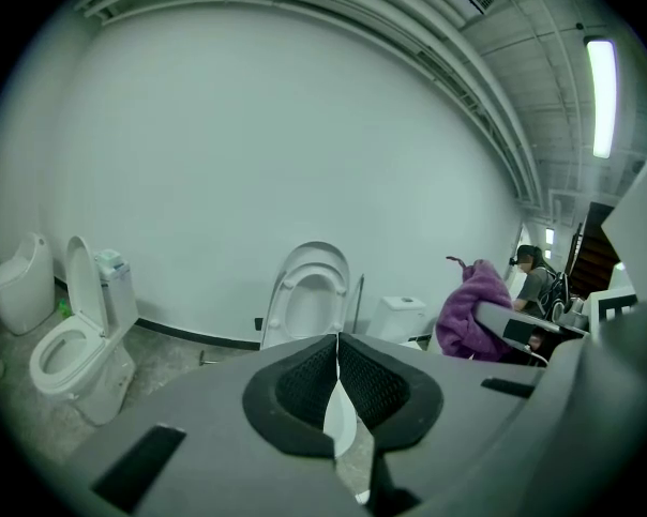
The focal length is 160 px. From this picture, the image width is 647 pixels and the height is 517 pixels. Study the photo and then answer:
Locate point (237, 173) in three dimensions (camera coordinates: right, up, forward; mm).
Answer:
(-500, 481, 813)

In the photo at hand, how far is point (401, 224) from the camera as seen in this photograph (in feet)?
3.84

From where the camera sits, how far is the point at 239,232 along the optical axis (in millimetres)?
918

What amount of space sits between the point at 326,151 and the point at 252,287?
99.4cm

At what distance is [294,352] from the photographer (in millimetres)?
83

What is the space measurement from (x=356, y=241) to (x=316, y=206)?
1.213 ft

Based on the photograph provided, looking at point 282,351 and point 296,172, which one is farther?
point 296,172

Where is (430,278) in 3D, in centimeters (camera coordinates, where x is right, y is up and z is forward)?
(105.1, -20.9, 142.0)

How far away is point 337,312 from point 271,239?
58.2 cm

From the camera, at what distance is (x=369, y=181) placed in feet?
3.33

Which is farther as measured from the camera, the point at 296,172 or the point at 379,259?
the point at 379,259

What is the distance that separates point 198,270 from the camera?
0.91 meters

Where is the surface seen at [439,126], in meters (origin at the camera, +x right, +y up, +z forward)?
(1.031, 1.186, 0.996)

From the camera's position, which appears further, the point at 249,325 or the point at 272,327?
the point at 249,325

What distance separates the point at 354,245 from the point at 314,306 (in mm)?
529

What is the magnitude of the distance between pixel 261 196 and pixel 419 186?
3.863 feet

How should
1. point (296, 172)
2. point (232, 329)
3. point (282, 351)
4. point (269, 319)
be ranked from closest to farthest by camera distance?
point (282, 351) < point (269, 319) < point (296, 172) < point (232, 329)

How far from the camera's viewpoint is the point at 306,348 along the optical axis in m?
0.09

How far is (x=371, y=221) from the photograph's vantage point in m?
1.10

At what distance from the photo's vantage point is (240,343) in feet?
3.69

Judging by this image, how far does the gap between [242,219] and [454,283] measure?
85.94 inches

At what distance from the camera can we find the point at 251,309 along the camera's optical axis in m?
1.07

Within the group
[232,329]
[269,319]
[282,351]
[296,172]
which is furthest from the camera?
[232,329]
